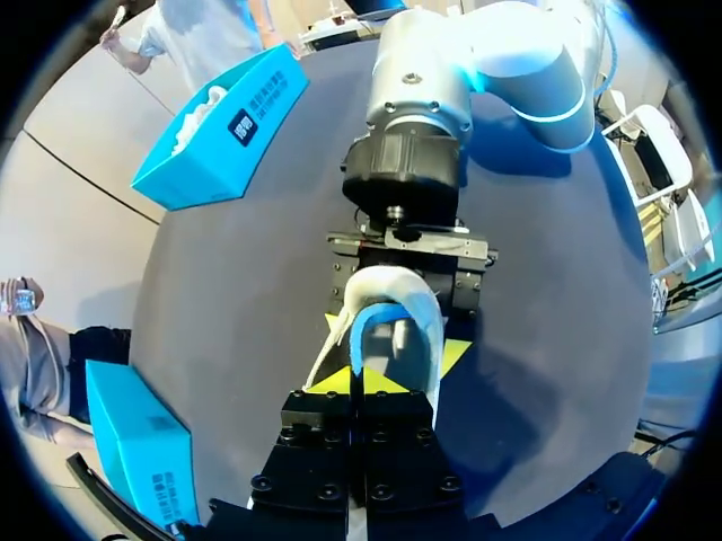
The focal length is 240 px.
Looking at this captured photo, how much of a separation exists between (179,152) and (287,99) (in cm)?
27.7

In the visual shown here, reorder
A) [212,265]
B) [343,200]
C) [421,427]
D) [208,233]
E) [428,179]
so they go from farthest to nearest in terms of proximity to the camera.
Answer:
[208,233], [212,265], [343,200], [428,179], [421,427]

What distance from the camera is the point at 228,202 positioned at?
14.19 inches

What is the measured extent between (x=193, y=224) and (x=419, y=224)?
433 mm

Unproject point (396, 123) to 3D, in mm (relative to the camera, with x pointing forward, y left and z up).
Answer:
(156, -29, 118)

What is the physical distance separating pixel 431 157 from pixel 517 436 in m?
0.250

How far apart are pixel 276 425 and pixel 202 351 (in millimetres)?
162

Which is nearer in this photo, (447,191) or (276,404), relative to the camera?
(447,191)

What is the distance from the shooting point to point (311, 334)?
0.808ft

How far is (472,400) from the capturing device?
0.181 metres

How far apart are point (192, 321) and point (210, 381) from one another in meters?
0.103

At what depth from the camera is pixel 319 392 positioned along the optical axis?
3.56 inches

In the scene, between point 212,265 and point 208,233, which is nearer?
point 212,265

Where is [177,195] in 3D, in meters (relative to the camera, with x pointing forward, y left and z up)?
(0.360, 0.366, 0.164)

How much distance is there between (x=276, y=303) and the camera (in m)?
0.270

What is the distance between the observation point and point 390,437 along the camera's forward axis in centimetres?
6.6

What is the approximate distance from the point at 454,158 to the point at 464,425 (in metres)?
0.219

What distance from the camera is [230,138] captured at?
11.55 inches

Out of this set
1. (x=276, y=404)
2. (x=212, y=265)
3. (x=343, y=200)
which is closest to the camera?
(x=276, y=404)

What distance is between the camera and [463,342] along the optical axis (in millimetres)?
154

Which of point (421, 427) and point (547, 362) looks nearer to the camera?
point (421, 427)

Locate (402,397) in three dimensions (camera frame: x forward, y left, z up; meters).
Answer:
(0.086, -0.017, -0.048)

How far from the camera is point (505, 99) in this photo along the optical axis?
0.148m
